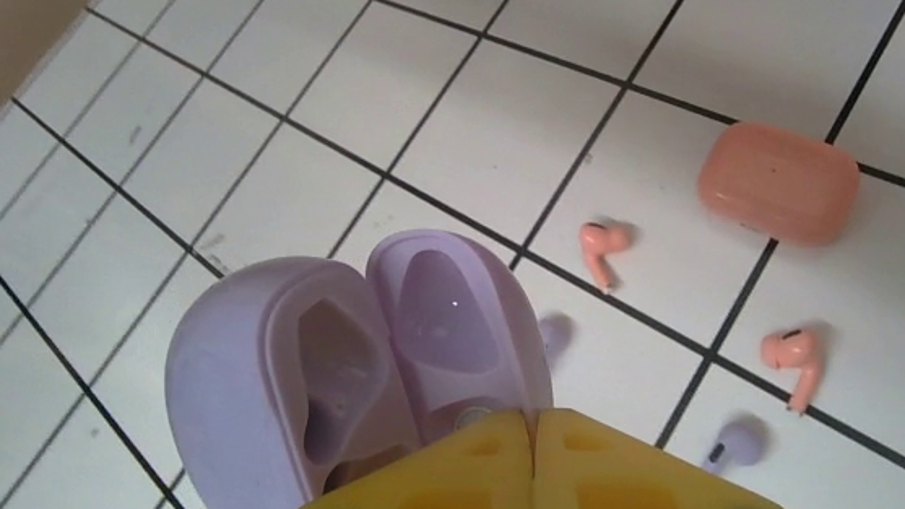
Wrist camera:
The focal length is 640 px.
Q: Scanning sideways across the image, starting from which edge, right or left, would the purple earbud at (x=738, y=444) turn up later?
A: left
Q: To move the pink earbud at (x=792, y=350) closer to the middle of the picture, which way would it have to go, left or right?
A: left
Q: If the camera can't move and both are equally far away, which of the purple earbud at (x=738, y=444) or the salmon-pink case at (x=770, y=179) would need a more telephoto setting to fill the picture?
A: the purple earbud
